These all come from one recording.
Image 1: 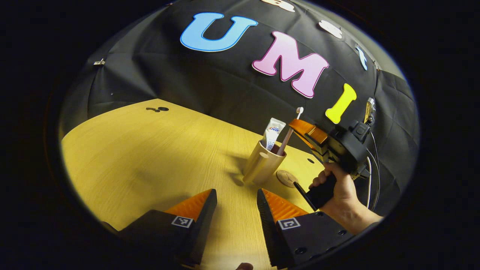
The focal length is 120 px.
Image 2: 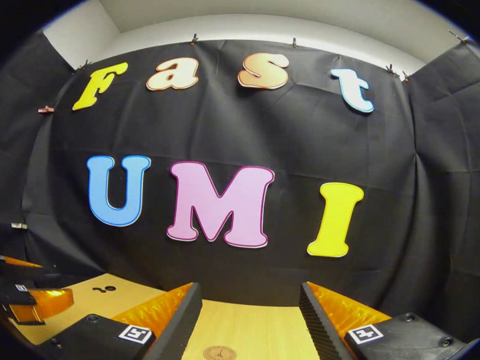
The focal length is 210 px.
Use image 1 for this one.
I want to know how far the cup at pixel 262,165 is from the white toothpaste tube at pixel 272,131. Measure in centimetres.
8.6 cm
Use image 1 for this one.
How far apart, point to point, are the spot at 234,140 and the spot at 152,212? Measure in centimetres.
40.2 cm
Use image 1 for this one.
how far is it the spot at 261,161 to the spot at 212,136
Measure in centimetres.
23.8 cm
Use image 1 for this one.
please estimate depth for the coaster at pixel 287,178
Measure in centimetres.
34.0 cm
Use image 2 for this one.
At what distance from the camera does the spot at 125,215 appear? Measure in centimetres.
66.4 cm
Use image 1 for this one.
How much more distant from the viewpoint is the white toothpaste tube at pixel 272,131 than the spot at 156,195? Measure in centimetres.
11.7 cm
